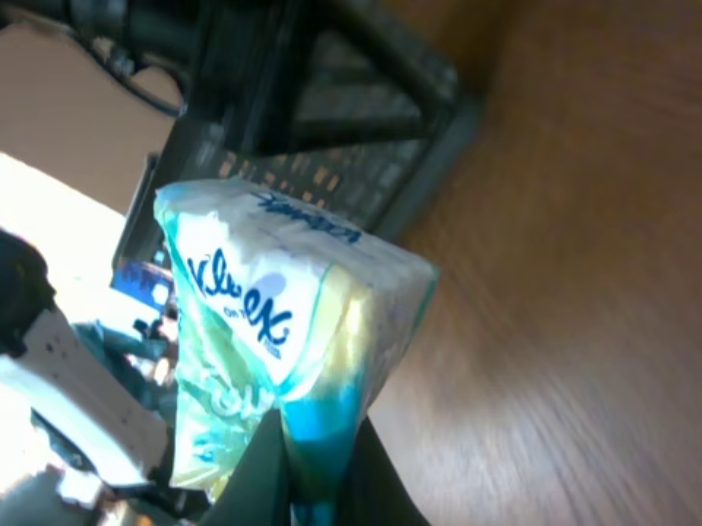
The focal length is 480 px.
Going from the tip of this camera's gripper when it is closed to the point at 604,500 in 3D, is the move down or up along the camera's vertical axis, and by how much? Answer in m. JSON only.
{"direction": "down", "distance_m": 0.068}

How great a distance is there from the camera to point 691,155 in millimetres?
256

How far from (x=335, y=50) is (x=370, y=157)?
34.1cm

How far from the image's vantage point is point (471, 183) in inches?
17.68

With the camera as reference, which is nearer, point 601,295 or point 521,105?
point 601,295

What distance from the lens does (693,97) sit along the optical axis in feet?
0.888

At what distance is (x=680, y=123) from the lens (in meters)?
0.271

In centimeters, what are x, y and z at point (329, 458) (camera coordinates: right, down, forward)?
(-0.3, 3.0, 7.2)

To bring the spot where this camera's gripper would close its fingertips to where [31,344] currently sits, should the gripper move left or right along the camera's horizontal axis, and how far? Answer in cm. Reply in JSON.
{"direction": "left", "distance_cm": 23.6}

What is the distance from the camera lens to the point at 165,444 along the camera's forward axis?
46.2 cm

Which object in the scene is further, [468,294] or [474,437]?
[468,294]

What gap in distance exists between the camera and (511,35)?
520 millimetres

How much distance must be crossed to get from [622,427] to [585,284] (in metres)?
0.084

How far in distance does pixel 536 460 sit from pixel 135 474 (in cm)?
36.3

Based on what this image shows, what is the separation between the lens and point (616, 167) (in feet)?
0.974

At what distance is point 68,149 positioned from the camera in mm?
918

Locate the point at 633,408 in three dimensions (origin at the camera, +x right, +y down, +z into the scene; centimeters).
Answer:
(12.6, 6.5, 22.1)

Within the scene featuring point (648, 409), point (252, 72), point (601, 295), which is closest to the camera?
point (252, 72)

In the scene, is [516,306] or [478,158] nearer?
[516,306]

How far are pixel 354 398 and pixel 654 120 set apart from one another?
0.296 meters

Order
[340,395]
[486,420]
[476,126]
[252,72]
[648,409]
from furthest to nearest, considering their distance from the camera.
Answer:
[476,126]
[486,420]
[648,409]
[252,72]
[340,395]

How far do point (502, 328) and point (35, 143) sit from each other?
3.211ft

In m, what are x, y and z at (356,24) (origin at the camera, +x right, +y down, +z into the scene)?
(0.002, -0.085, 0.169)

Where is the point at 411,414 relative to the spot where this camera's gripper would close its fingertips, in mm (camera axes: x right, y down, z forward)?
(53, 81, 271)

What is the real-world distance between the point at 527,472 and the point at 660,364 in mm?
85

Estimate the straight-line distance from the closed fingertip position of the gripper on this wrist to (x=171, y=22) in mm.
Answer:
172

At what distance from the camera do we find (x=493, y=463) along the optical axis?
10.85 inches
